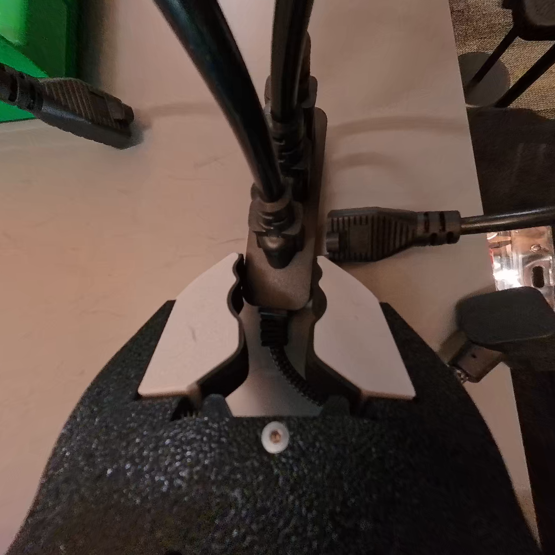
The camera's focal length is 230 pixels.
Camera-to-spot at pixel <79, 122> range in millimetres? Answer in JSON.
=> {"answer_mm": 138}
How far are the pale table at <90, 240> and the green bin at <33, 36> from each other in millimetres? Answer in JSON.
=> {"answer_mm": 115}
How far is the power strip at <279, 279> from me, looking through this camera in millimetres? Answer in JSON.
=> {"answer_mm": 124}
From the camera, how far is the pale table at <90, 240> in millimetres? Answer in JSON.
=> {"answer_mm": 167}
I'd like the distance from the camera to the green bin at <33, 36>. [millimetres] Answer in JSON.
=> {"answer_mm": 132}
